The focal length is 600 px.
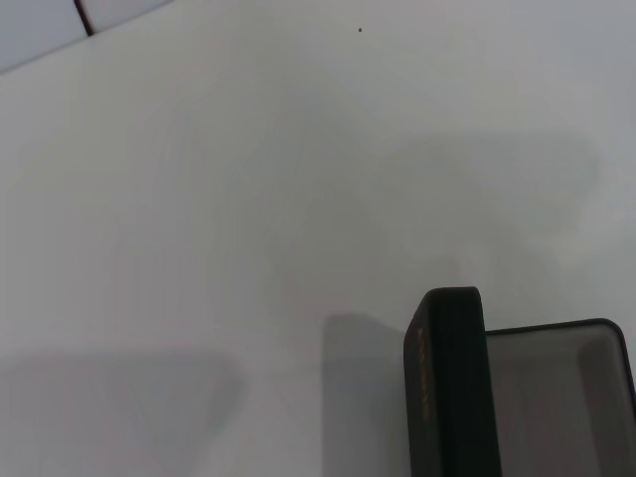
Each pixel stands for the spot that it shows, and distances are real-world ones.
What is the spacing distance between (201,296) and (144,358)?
3.5cm

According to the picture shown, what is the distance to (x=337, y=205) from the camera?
0.293m

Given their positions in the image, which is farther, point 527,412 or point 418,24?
point 418,24

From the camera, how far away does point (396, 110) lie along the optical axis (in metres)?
0.317

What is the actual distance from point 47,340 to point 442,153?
8.06 inches

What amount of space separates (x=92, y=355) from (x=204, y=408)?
0.053 metres

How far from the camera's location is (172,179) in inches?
11.64

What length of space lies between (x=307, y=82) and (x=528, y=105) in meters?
0.117

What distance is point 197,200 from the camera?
29.2 centimetres

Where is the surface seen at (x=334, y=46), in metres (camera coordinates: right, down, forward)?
(0.012, -0.107, 0.333)

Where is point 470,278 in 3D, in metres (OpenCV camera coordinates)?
(0.073, 0.017, 0.280)

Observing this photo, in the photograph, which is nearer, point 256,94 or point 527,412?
point 527,412

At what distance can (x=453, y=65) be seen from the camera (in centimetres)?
33.0

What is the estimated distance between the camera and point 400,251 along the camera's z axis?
0.933 ft

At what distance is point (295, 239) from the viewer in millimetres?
285

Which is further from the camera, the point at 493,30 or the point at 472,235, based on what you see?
the point at 493,30

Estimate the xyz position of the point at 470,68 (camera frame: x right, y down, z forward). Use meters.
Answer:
(0.086, -0.094, 0.330)

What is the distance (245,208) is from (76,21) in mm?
139

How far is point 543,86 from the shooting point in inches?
12.85

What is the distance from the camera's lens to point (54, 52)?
323mm
